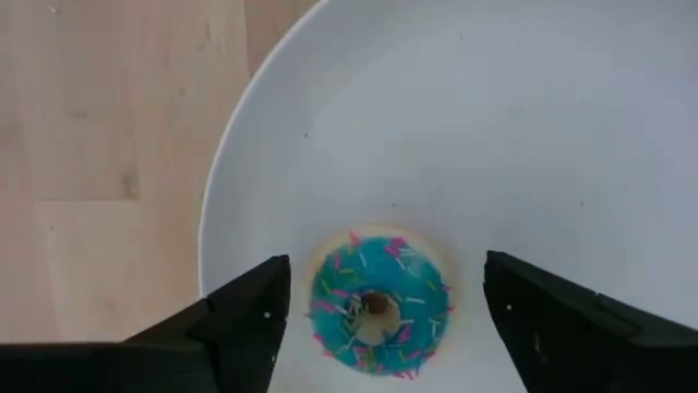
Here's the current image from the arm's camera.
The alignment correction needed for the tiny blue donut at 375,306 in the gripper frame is 0.00 m left and 0.01 m down.
